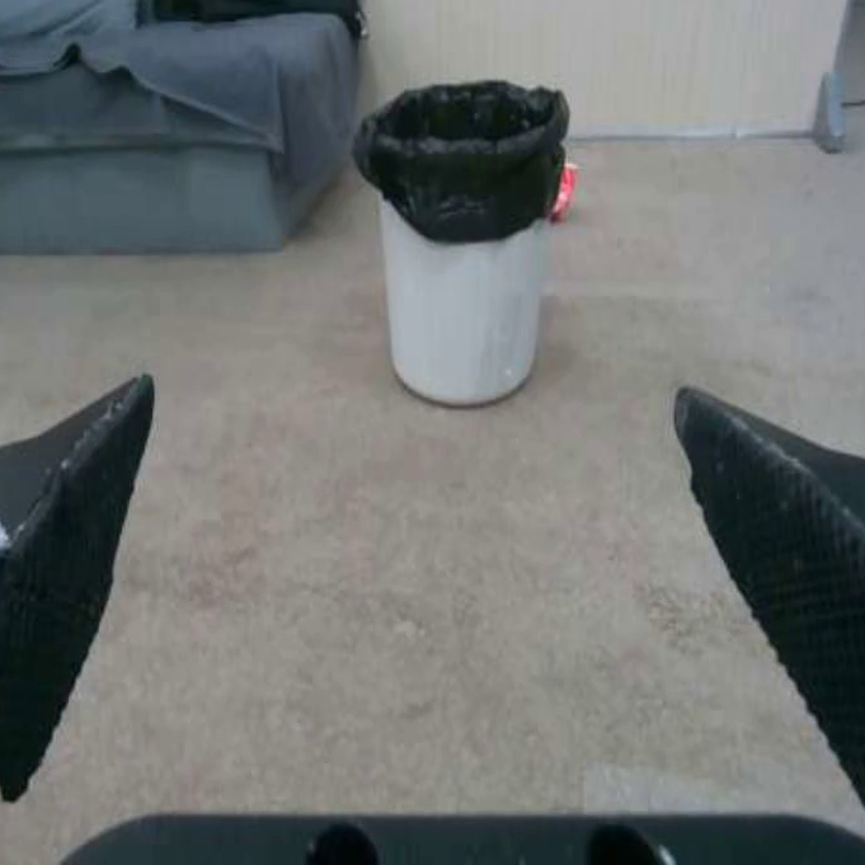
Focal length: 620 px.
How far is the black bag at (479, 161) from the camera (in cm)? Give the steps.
Real size ≈ 23.7 cm
Edge pixels: (356, 161), (563, 161)
Apparent size = 563 − 356 = 207 px
Depth = focal length × real size ÷ apparent size = 620 × 23.7 ÷ 207 = 71.0 cm
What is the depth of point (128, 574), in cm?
63.0
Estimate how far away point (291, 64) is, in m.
1.140
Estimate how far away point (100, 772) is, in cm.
47.5
